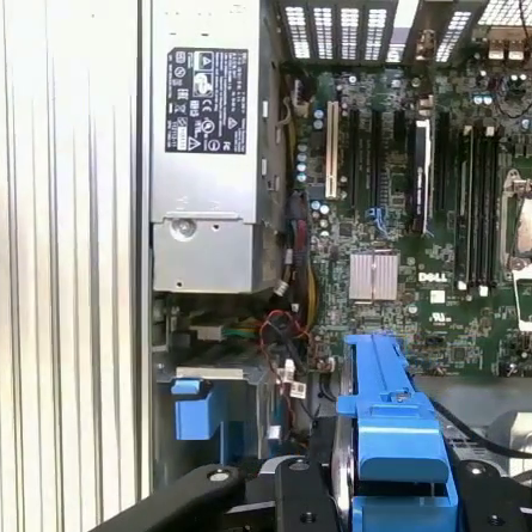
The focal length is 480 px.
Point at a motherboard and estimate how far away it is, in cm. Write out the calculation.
Position in the image: (472, 190)
Edge pixels: (464, 374), (470, 59)
Size in pixels = sqrt((470 - 464)^2 + (374 - 59)^2) = 315 px
Actual size ≈ 29.5 cm
Distance from the camera = focal length * actual size / size in pixels = 480 * 29.5 / 315 = 45.0 cm
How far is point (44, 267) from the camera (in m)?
0.474
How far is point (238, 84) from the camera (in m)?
0.293
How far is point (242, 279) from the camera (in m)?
0.301
